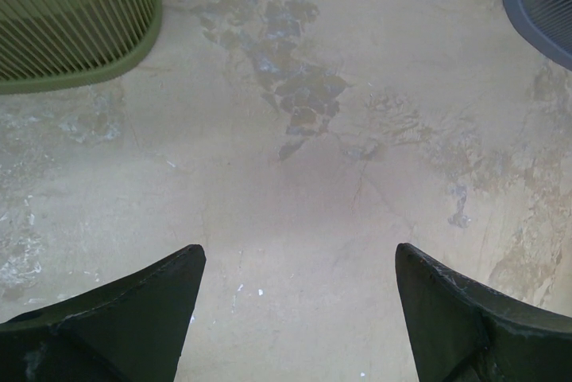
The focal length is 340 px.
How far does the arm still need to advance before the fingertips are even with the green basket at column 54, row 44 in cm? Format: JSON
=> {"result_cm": 15.2}
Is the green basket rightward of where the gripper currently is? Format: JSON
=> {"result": false}
